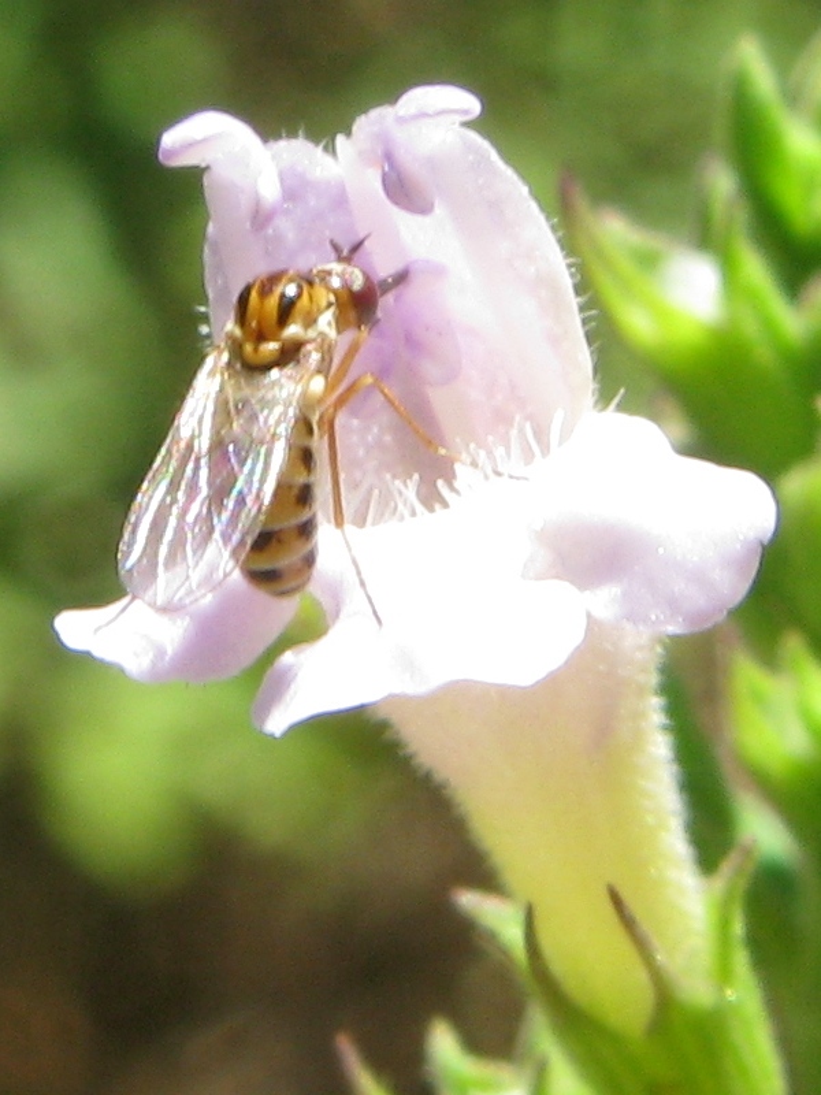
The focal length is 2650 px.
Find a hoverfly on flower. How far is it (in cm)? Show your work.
Pixel: (255, 440)
Edges: (167, 609), (361, 240)
Span in pixels = sqrt((361 - 167)^2 + (609 - 240)^2) = 417 px
Real span: about 1.1 cm
Distance = focal length * real span / span in pixels = 2650 * 1.1 / 417 = 7.0 cm
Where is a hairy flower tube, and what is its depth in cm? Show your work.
Pixel: (467, 531)
Edges: (337, 141), (645, 1017)
Span in pixels = sqrt((645 - 337)^2 + (1017 - 141)^2) = 929 px
Real span: about 2.5 cm
Distance = focal length * real span / span in pixels = 2650 * 2.5 / 929 = 7.1 cm
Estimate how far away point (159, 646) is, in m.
0.068
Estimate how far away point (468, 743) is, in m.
0.070
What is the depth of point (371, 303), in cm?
7.4
